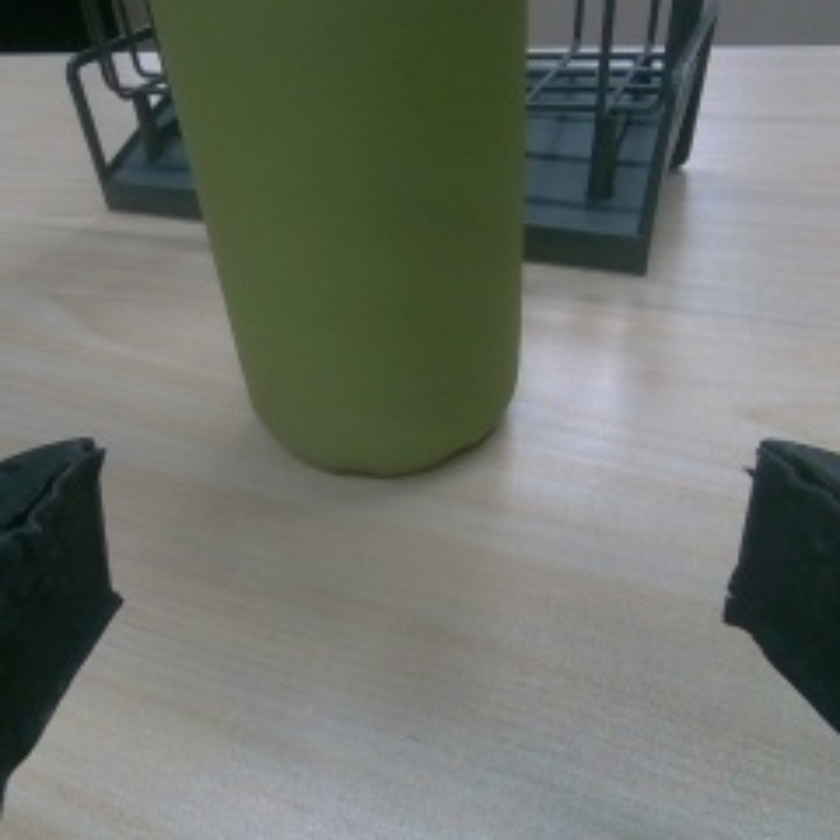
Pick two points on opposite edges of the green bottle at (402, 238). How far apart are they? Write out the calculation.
True span ≈ 6.8 cm
Edge pixels: (208, 238), (523, 238)
Apparent span = 523 − 208 = 315 px
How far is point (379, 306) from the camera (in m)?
0.16
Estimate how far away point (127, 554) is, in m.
0.17
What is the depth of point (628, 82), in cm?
25.6
